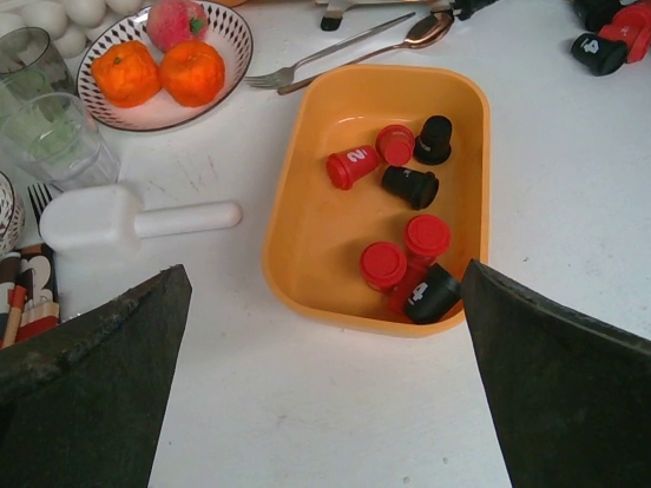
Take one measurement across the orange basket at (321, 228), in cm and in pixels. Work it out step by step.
True size ~ 16.3 cm
Opposite edges: (280, 181), (489, 213)
Size in the image = sqrt((489 - 280)**2 + (213 - 181)**2) = 211 px
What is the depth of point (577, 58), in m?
0.48
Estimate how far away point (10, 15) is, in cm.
52.7
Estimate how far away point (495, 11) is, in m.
0.53
